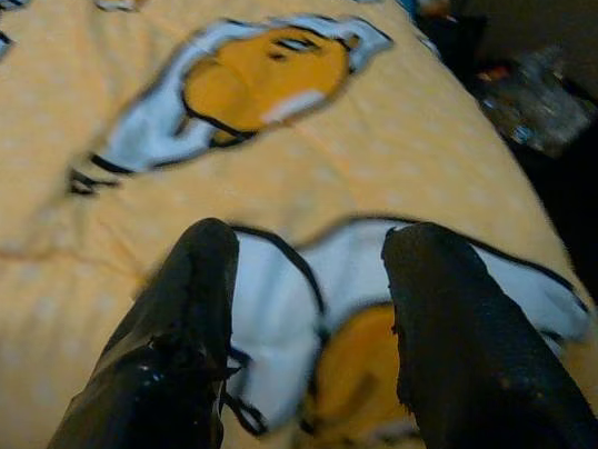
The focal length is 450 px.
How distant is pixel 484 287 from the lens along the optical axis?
2.92 inches

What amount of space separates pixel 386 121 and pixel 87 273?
220 millimetres

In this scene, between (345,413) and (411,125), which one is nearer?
(345,413)

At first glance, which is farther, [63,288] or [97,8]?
[97,8]

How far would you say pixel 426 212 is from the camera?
0.926 ft

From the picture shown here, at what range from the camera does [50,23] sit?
14.40 inches

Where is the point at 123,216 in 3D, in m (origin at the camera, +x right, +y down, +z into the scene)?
(-0.102, -0.005, 0.258)

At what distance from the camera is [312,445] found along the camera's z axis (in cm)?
27.5

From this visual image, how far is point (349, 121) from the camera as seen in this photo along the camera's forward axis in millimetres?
318

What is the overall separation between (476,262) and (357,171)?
213mm

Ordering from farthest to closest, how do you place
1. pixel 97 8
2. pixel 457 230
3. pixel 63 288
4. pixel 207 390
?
pixel 97 8 > pixel 457 230 > pixel 63 288 > pixel 207 390

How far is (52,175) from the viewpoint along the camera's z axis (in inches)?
10.61

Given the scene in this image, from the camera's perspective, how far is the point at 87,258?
244 mm

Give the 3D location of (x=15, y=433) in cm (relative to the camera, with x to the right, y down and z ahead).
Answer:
(-15.3, 11.3, 24.1)

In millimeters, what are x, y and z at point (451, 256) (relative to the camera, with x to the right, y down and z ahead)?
(28, 6, 83)

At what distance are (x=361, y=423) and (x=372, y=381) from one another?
0.034 m

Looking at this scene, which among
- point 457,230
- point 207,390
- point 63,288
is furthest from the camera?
point 457,230

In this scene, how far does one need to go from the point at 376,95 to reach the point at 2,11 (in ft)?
1.076

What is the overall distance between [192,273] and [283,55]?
314mm

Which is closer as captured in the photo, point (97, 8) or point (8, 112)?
point (8, 112)

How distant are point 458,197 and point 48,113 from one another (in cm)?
28.1

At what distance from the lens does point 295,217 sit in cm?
26.6

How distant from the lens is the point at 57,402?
234 millimetres
